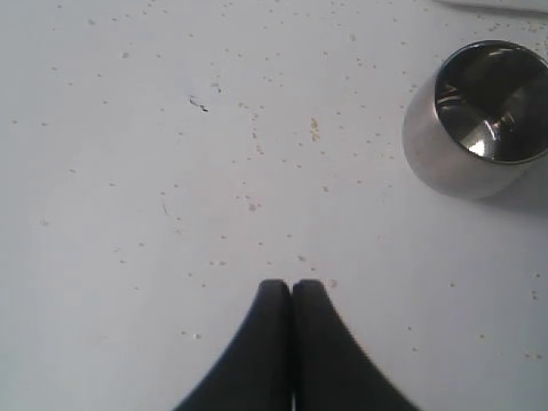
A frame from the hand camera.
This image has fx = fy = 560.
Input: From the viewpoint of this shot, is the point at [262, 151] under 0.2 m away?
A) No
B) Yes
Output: A
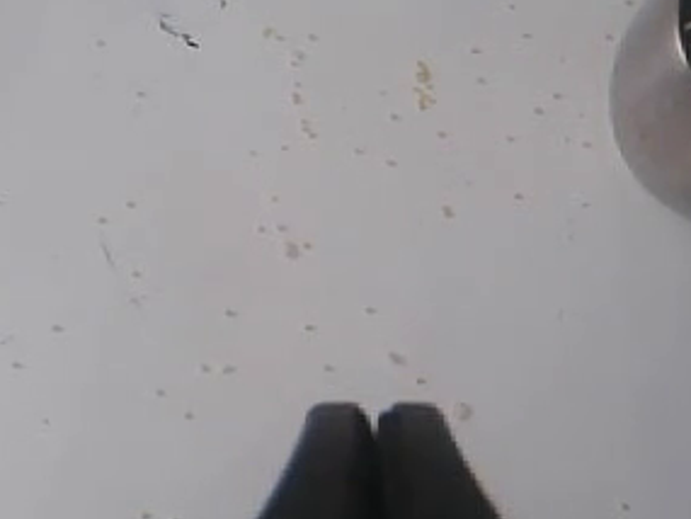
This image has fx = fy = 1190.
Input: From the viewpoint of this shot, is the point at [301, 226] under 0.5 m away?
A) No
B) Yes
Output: B
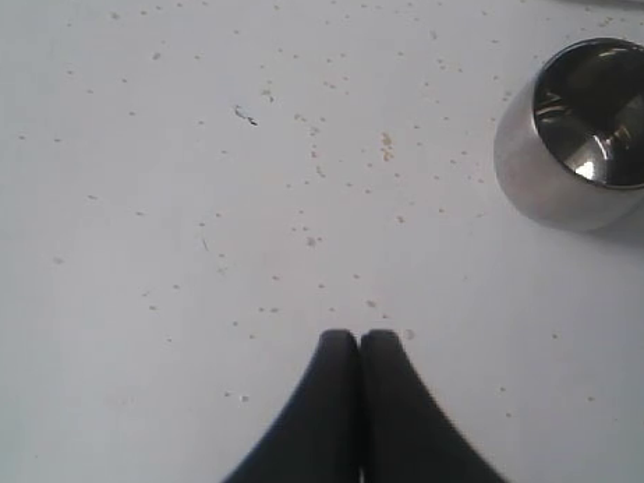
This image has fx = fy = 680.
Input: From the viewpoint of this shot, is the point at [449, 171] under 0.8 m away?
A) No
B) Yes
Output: B
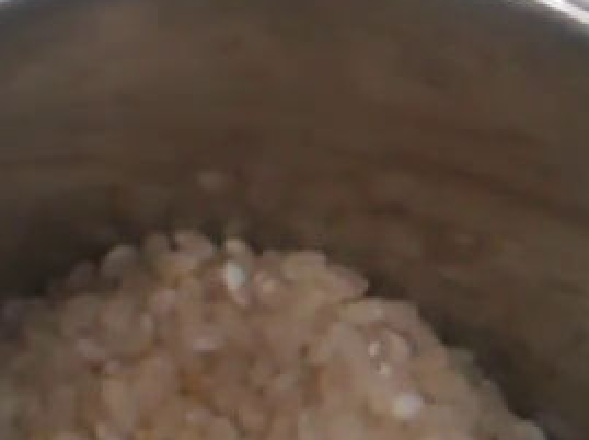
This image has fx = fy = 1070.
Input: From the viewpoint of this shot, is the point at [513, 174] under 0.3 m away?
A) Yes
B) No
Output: A
